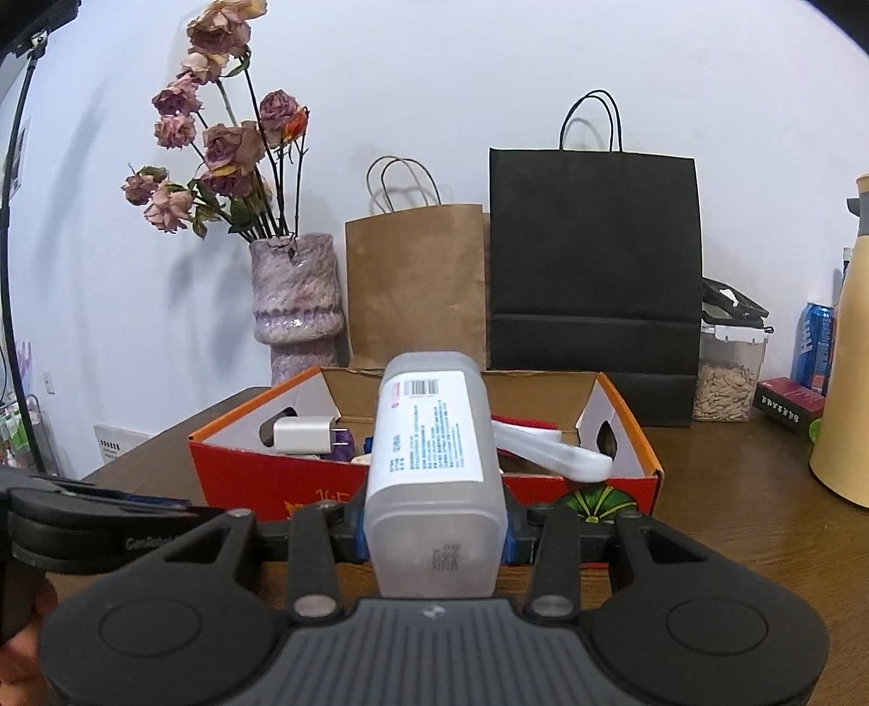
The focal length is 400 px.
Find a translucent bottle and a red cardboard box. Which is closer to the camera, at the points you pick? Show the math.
Translucent bottle: at (435, 513), depth ≈ 9.1 cm
Red cardboard box: at (239, 471), depth ≈ 25.6 cm
Depths: 9.1 < 25.6
Closer: translucent bottle
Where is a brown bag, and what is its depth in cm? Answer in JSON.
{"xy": [414, 263], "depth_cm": 50.2}
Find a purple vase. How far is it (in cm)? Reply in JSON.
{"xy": [297, 292], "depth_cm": 49.5}
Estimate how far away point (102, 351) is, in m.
0.811
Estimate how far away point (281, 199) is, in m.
0.442
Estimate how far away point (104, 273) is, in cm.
73.6
